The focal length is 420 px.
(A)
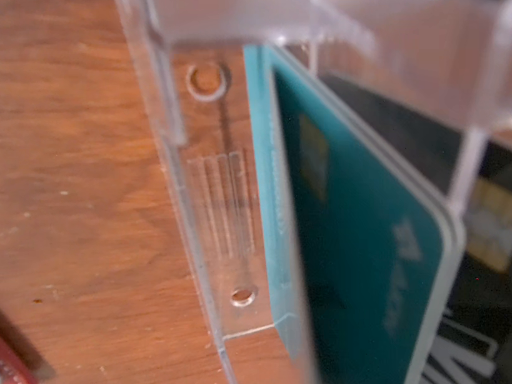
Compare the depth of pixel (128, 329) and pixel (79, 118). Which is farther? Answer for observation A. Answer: Pixel (128, 329)
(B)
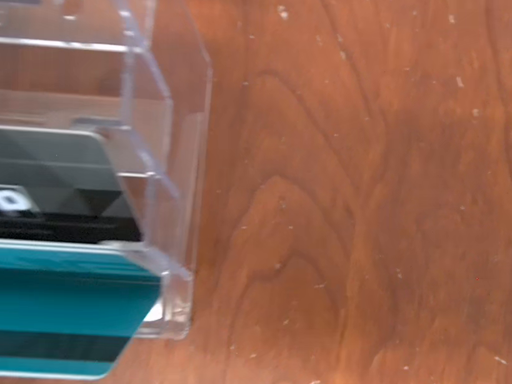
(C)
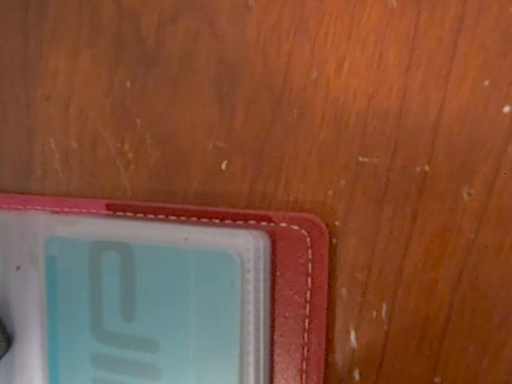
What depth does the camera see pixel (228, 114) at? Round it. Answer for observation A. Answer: 3 inches
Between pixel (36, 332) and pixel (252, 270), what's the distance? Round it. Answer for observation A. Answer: 2 inches
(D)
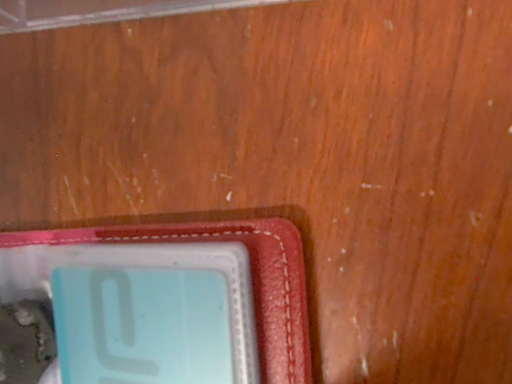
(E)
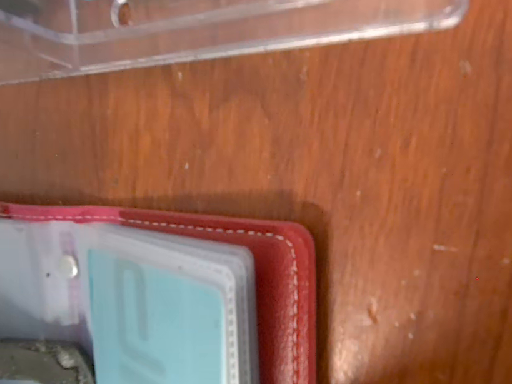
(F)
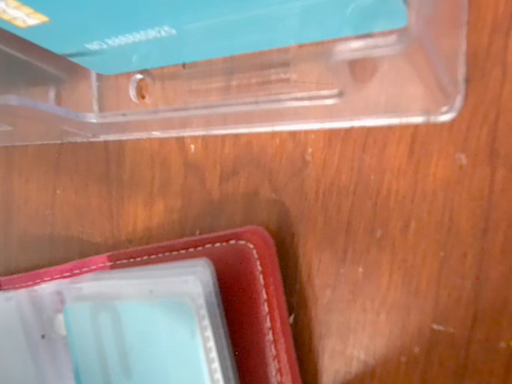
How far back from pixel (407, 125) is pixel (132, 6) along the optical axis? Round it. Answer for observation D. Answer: 1 inch
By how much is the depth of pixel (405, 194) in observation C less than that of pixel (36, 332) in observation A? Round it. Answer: 1 inch
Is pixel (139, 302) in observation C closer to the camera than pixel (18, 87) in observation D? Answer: Yes
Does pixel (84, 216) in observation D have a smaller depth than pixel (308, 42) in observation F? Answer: No
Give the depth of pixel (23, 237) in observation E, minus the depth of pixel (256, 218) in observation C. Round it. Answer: 1 inch
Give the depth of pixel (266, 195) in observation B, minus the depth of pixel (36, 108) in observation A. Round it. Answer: 4 inches
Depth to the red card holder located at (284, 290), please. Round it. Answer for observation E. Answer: 4 inches
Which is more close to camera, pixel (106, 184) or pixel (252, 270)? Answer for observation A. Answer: Pixel (106, 184)
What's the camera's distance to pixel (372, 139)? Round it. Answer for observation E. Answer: 3 inches
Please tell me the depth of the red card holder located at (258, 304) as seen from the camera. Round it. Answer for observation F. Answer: 4 inches
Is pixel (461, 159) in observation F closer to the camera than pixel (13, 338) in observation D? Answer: Yes
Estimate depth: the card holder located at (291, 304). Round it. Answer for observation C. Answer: 4 inches
